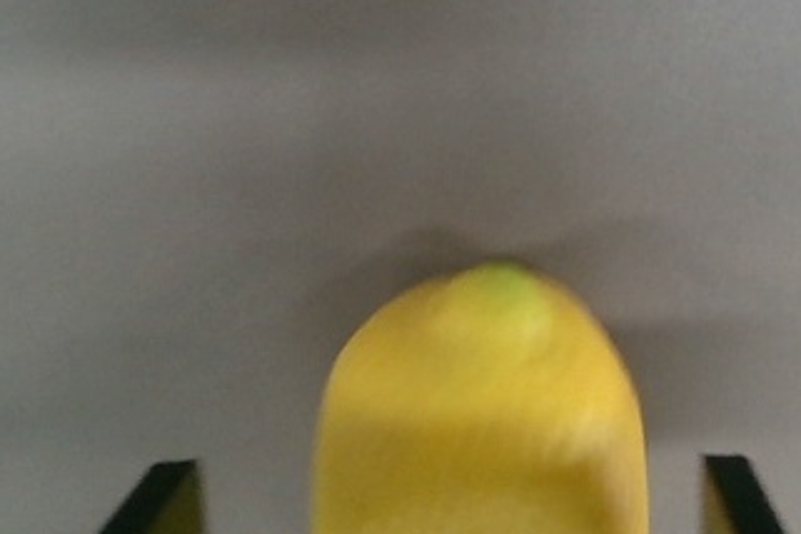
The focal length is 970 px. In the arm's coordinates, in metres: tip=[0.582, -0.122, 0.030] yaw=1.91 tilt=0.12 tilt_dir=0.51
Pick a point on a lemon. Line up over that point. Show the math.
Lemon: pixel (480, 492)
Going straight down, the gripper lands at: (451, 485)
Gap right in the image: about 0.005 m
Gap up in the image: about 0.005 m
Image right, in the arm's axes = (cos(yaw), sin(yaw)) = (cos(1.91), sin(1.91)) = (-0.333, 0.943)
Image up, in the arm's axes = (-sin(yaw), cos(yaw)) = (-0.943, -0.333)
Move = gap right * image right + gap up * image up = 0.005 * (-0.333, 0.943) + 0.005 * (-0.943, -0.333) = (-0.006, 0.003) m
New position = tip + move = (0.582, -0.122) + (-0.006, 0.003) = (0.576, -0.119) m
Length of the move = sqrt((-0.006)^2 + 0.003^2) = 0.007 m
Lined up before moving (within 0.02 m)? 0.007 < 0.02, so yes
